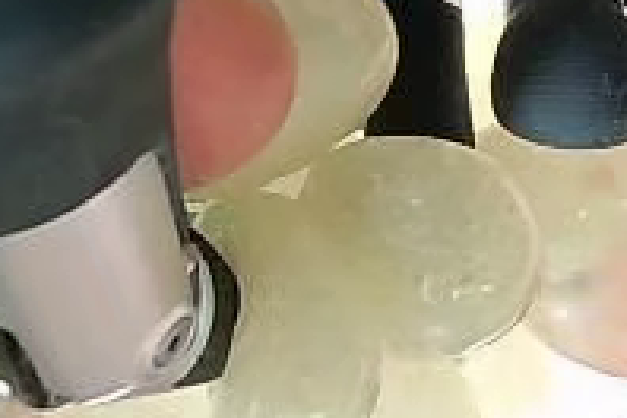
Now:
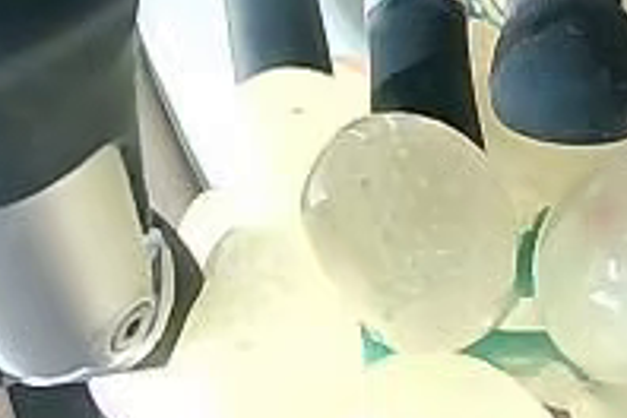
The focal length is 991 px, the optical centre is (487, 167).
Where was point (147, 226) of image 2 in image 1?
on the gripper
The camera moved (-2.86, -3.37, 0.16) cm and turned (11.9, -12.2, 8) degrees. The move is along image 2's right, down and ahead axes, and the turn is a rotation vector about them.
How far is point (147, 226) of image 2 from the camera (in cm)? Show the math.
Same point in image 1: it moves with the camera, so can't triangulate
Depth by eye ≈ 8.9 cm
